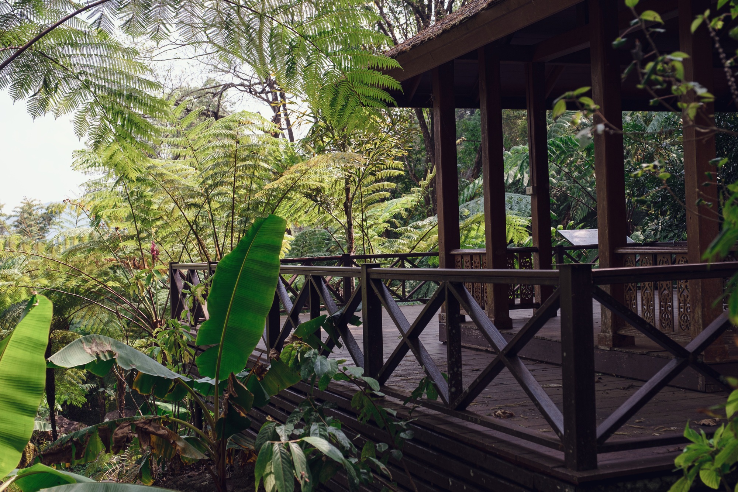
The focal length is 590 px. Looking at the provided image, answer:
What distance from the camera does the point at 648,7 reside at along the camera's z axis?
4680 millimetres

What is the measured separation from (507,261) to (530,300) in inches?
21.3

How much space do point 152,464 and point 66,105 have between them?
3613 mm

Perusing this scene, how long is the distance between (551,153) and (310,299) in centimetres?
1037

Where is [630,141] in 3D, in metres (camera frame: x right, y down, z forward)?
(5.24, -2.09, 11.88)

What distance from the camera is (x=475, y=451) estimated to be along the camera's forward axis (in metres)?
2.93

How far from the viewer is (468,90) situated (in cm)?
725

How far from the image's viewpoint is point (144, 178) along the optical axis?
334 inches

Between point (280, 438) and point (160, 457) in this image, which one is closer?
point (280, 438)

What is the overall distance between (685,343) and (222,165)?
22.0 feet

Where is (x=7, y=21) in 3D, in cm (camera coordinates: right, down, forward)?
(-221, -137, 363)

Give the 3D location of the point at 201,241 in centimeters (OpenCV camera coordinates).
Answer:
(-273, -7, 971)

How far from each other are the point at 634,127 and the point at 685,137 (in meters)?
9.01

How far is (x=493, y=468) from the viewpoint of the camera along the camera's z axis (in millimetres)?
2807

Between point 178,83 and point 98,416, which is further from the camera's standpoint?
point 178,83

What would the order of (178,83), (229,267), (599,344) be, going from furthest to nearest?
(178,83) > (599,344) > (229,267)

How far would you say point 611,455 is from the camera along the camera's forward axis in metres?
2.62

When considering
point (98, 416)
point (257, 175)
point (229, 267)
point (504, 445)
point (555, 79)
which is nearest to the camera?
point (504, 445)

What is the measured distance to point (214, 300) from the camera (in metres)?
3.65

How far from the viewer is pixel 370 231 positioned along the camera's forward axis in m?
13.0

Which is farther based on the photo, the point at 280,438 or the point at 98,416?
the point at 98,416

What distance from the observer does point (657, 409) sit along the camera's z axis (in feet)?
11.1

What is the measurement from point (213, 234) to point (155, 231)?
1002mm
